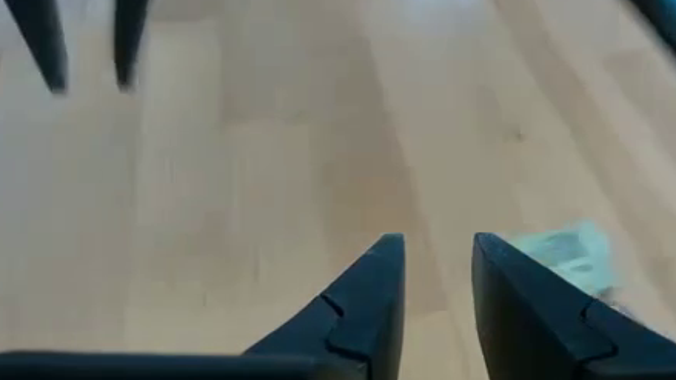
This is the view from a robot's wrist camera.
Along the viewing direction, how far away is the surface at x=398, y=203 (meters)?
About 0.248 metres.

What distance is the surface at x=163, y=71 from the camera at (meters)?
About 0.312 metres.

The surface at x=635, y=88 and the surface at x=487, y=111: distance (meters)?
About 0.094 metres.

